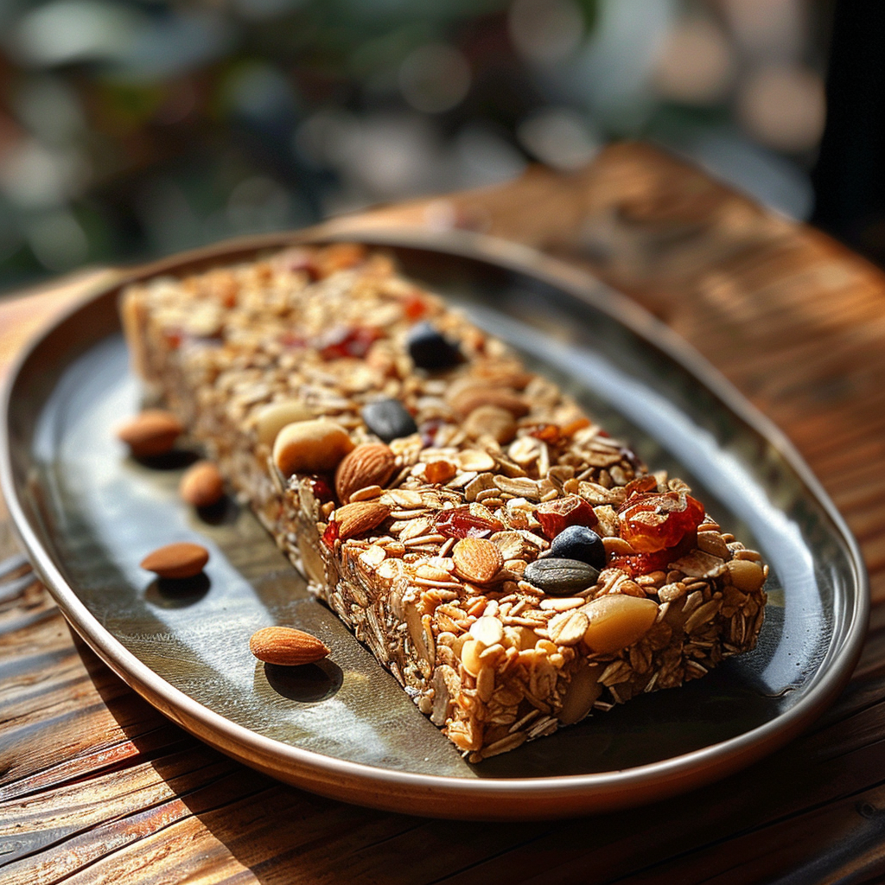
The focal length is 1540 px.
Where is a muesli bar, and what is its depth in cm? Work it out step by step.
Pixel: (445, 492)
Endpoints: (153, 280), (693, 678)
Apparent size = √((693 − 153)² + (678 − 280)²) = 671 px
Actual size ≈ 17.0 cm
Depth = focal length × actual size / apparent size = 1540 × 17.0 / 671 = 39.0 cm
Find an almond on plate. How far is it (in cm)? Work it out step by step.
Pixel: (287, 646)
Endpoints: (249, 642), (328, 651)
Apparent size = √((328 − 249)² + (651 − 642)²) = 80 px
Actual size ≈ 1.9 cm
Depth = focal length × actual size / apparent size = 1540 × 1.9 / 80 = 36.6 cm
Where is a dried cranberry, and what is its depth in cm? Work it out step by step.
Pixel: (658, 519)
Endpoints: (620, 528), (703, 510)
Apparent size = √((703 − 620)² + (528 − 510)²) = 85 px
Actual size ≈ 2.0 cm
Depth = focal length × actual size / apparent size = 1540 × 2.0 / 85 = 36.2 cm
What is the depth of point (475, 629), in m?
0.34
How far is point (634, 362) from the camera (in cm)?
47.9
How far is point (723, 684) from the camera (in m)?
0.36
